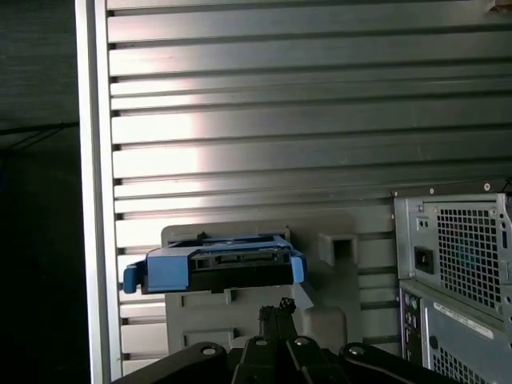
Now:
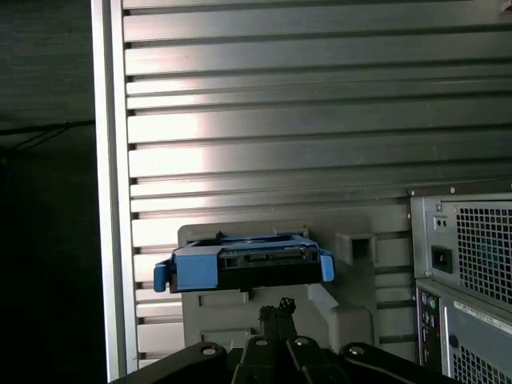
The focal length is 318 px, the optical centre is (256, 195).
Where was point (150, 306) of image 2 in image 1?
[133, 307]
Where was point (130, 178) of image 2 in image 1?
[114, 179]
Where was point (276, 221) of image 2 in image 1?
[259, 221]
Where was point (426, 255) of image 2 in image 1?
[410, 256]
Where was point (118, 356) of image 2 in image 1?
[102, 357]
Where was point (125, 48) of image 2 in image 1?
[109, 49]
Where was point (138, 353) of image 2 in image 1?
[122, 353]
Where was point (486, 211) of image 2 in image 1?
[463, 212]
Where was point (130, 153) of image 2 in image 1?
[114, 153]
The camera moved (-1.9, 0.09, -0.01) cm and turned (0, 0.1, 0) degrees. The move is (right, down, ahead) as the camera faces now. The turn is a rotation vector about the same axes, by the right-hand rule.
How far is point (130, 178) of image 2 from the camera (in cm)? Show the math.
Match in image 1: (114, 179)
Lens distortion: small
Without the rotation = (114, 179) rotated by (0, -0.1, 0) degrees = (113, 179)
Parallax in x = 113 − 130 = -17 px
Pixels from centre = 113 − 256 = -143 px
Depth = (focal length × move right − pixels from centre × move ahead) / parallax = (318 × (-1.9) − (-143) × (-0.01)) / (-17) = (-604.2 − 1.43) / (-17) = -605.63 / (-17) = 35.6 cm
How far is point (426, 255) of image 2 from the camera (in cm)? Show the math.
Match in image 1: (410, 256)
Lens distortion: small
Without the rotation = (410, 256) rotated by (0, -0.1, 0) degrees = (409, 256)
Parallax in x = 409 − 426 = -17 px
Pixels from centre = 409 − 256 = 153 px
Depth = (focal length × move right − pixels from centre × move ahead) / parallax = (318 × (-1.9) − 153 × (-0.01)) / (-17) = (-604.2 − (-1.53)) / (-17) = -602.67 / (-17) = 35.5 cm
